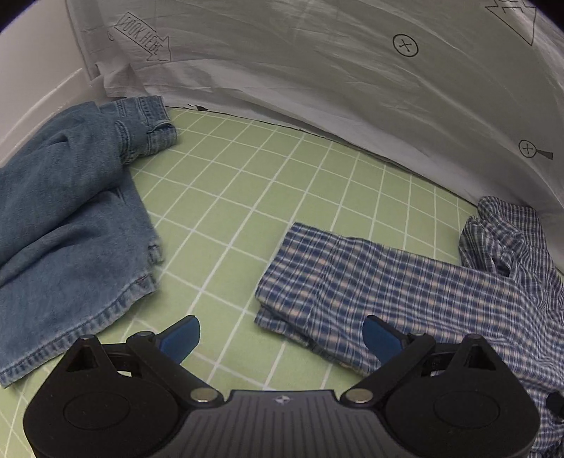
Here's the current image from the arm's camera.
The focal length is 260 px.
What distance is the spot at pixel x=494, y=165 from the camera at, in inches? Approx. 9.5 inches.
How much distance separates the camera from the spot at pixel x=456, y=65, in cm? Approx. 17.2 centimeters.
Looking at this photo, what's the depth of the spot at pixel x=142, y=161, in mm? Approx. 277 millimeters.
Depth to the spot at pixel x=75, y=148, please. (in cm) Approx. 18.8 centimeters.
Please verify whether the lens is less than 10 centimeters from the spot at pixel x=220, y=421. Yes.
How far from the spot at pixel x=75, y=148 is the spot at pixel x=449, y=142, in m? Approx. 0.426 meters.
